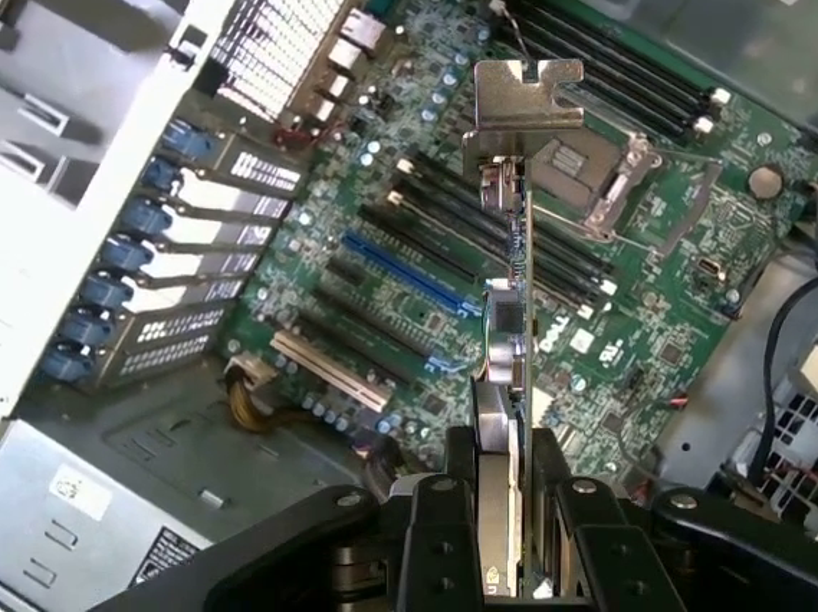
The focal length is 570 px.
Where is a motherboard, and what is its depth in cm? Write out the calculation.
Position in the image: (667, 201)
Edge pixels: (319, 137), (710, 357)
Apparent span = sqrt((710 - 319)^2 + (357 - 137)^2) = 449 px
Real span ≈ 29.0 cm
Depth = focal length * real span / apparent span = 570 * 29.0 / 449 = 36.8 cm
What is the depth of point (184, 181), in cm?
27.3
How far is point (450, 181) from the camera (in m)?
0.36
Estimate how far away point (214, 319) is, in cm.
36.8
